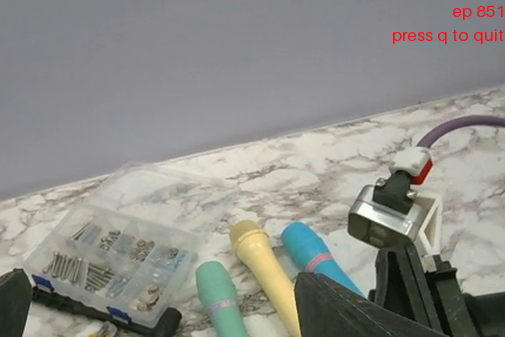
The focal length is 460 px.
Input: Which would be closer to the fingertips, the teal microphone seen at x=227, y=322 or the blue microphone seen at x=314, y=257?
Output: teal microphone
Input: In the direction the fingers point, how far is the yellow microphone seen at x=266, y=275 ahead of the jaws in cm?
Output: 22.6
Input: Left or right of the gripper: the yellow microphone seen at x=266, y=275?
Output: right
